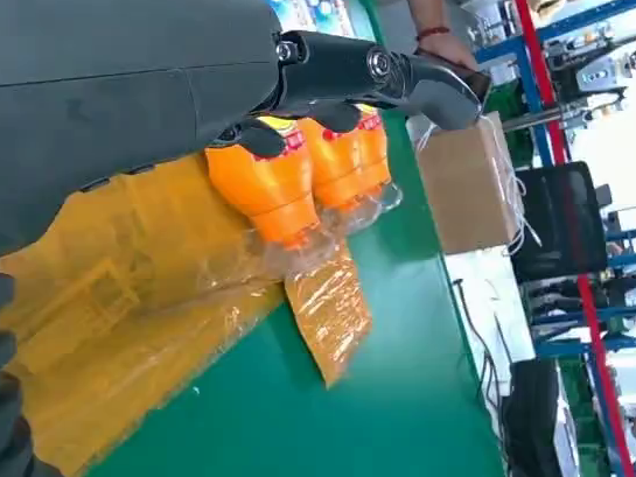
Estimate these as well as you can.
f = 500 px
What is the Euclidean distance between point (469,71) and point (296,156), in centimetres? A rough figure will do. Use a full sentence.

distance from point (469,71) to point (296,156) is roughly 63 cm

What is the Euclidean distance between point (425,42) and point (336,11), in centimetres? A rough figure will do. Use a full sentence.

distance from point (425,42) to point (336,11) is roughly 46 cm

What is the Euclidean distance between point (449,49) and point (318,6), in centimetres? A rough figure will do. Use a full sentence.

distance from point (449,49) to point (318,6) is roughly 49 cm

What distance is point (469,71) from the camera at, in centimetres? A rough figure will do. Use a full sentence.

Point (469,71) appears at a camera distance of 88 cm.

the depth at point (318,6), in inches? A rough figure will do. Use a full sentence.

Point (318,6) sits 19 in from the camera.

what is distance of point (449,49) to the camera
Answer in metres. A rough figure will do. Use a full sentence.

The camera is separated from point (449,49) by 0.90 m.

